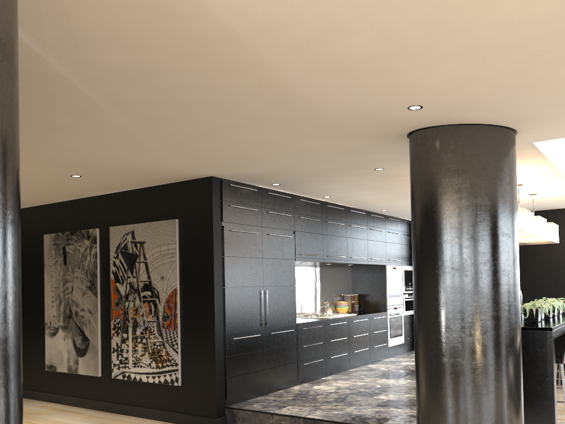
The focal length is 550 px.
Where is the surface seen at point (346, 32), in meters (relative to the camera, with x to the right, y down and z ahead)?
(0.31, -0.85, 2.73)

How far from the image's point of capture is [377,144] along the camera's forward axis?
4.84m

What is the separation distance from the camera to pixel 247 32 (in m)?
2.73

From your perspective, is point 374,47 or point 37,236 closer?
point 374,47

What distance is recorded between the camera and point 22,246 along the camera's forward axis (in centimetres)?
806

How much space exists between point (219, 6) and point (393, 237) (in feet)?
25.8

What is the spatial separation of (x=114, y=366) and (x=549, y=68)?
5.67m

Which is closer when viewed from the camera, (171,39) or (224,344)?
(171,39)

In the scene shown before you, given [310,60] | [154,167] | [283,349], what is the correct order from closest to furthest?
[310,60]
[154,167]
[283,349]

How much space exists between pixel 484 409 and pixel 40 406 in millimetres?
5776

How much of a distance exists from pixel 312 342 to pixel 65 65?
17.1 feet

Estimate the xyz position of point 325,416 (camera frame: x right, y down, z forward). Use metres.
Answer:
(0.43, 2.03, 5.30)

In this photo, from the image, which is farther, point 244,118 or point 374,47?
point 244,118

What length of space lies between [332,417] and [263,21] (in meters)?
3.94

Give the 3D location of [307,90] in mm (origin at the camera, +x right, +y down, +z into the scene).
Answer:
(154, -744, 3507)

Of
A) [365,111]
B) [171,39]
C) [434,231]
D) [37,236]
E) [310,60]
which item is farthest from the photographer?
[37,236]

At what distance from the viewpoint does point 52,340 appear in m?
7.43

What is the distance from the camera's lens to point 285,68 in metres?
3.16

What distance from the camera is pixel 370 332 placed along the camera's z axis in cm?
884

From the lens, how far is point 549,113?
4.05 metres

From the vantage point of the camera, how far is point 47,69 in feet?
10.3

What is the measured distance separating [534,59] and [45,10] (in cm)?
246

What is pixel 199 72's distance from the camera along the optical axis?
10.5 ft
